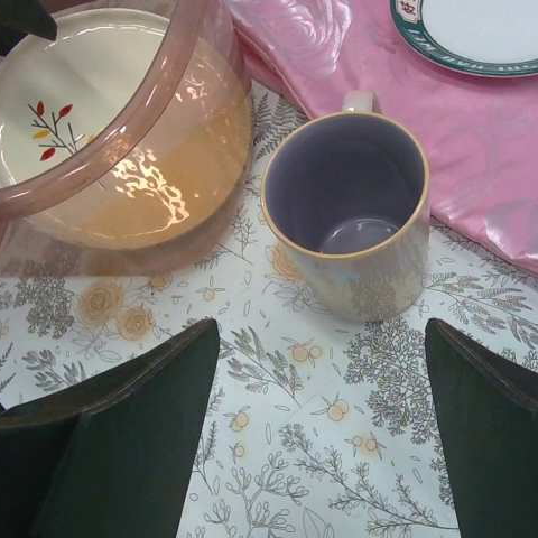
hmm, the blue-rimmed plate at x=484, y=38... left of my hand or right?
right

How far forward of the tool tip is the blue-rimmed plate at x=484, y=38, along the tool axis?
0.308 meters

